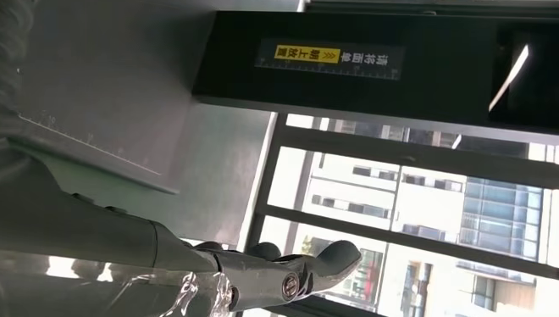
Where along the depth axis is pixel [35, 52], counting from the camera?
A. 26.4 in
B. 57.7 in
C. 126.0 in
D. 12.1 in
D. 12.1 in
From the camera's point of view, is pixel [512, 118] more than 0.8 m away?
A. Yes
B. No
B. No
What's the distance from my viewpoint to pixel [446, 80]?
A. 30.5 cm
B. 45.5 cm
B. 45.5 cm
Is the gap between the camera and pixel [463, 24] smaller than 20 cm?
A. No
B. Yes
A. No
